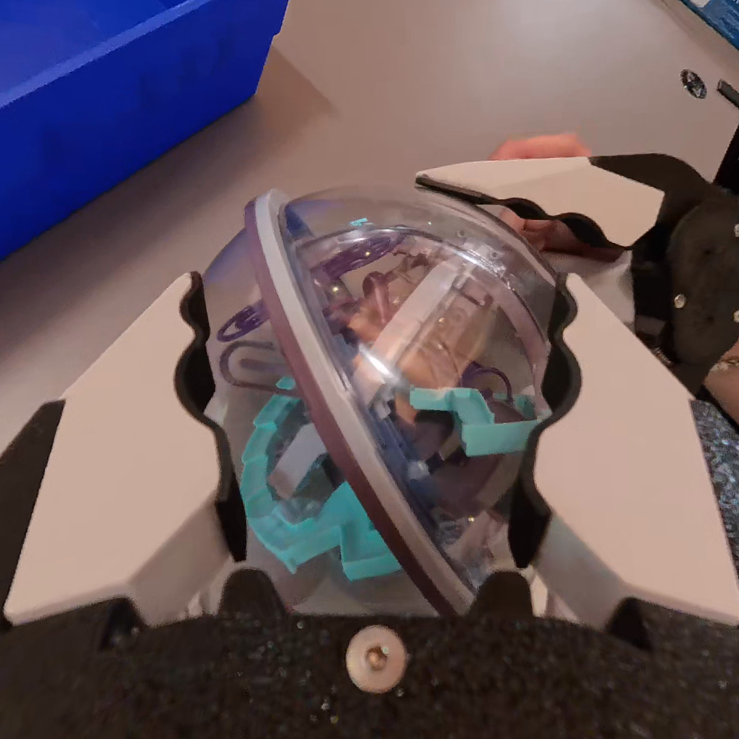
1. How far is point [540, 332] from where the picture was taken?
It's about 13.5 centimetres away.
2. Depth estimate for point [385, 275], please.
The camera is 12.8 centimetres from point [385, 275].
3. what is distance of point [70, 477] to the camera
Its depth is about 7.6 centimetres.
